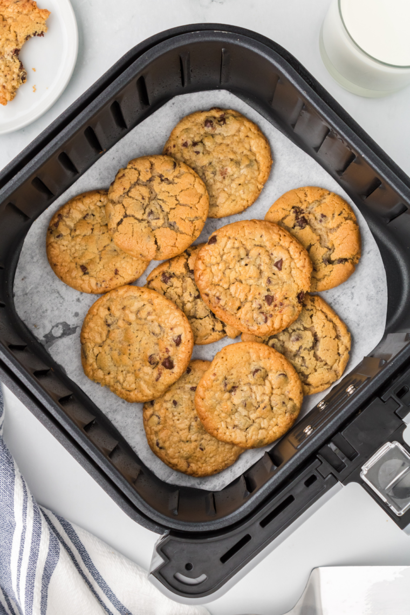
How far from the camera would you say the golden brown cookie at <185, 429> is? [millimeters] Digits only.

410

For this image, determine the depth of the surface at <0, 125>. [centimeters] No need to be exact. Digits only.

40

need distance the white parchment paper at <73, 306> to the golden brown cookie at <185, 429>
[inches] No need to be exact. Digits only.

4

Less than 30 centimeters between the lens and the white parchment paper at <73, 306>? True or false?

false

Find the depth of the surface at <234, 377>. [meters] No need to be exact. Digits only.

0.40

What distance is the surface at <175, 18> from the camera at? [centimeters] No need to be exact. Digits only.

42

